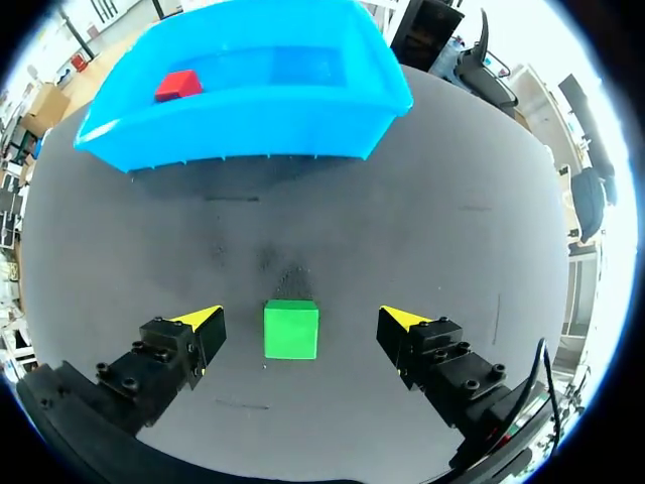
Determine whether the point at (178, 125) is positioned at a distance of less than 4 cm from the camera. no
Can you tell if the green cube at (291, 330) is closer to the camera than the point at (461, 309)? yes
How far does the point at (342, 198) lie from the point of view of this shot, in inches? About 5.6 in from the camera.
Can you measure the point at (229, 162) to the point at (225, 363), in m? Roughly 0.143 m in a straight line.
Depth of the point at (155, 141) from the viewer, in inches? About 3.9 in from the camera.
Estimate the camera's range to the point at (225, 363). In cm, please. 12.0 cm or so.
